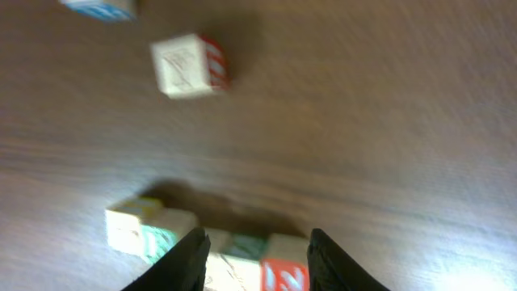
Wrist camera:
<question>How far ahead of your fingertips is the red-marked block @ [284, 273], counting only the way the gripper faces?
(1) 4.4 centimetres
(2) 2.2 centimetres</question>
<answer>1</answer>
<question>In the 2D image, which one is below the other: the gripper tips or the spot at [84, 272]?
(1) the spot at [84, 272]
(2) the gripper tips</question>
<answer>1</answer>
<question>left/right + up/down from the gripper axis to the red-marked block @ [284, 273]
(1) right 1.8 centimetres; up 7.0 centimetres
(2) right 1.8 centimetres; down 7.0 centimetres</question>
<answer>2</answer>
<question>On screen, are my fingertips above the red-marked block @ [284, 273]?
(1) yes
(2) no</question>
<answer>1</answer>
